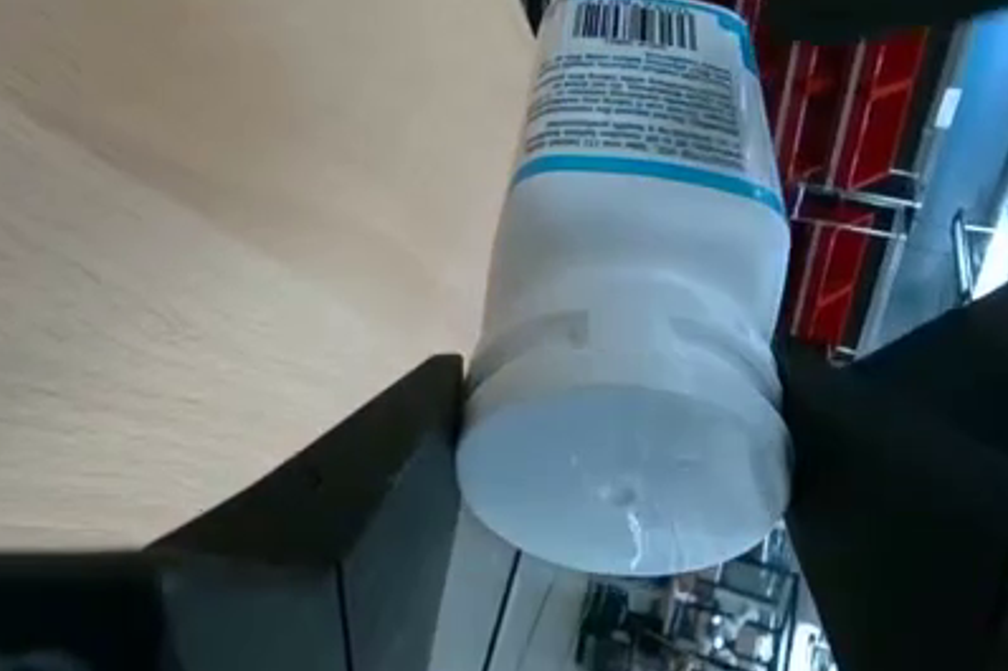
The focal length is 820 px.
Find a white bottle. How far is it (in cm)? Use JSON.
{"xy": [624, 444], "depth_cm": 8.8}
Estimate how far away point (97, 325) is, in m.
0.116
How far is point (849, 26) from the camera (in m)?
0.098
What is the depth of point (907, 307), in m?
5.097
